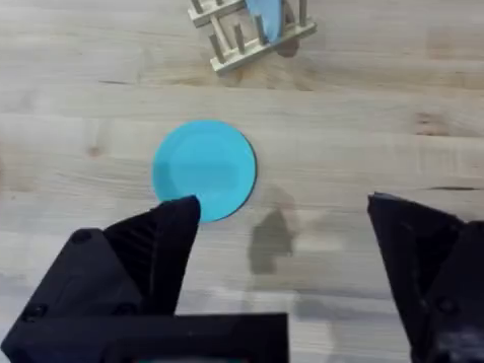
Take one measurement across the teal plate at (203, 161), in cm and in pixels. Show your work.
Actual span ≈ 11.7 cm
Opposite edges: (160, 144), (251, 192)
Span in the image = √((251 − 160)² + (192 − 144)²) = 103 px
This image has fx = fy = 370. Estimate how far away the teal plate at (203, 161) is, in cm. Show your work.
Depth = focal length × actual span ÷ span in the image = 370 × 11.7 ÷ 103 = 42.0 cm
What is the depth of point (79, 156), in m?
0.425
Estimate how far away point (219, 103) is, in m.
0.428
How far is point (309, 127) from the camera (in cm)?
41.9
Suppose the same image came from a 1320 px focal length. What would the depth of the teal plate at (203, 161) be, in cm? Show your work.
Depth = focal length × actual span ÷ span in the image = 1320 × 11.7 ÷ 103 = 149.9 cm
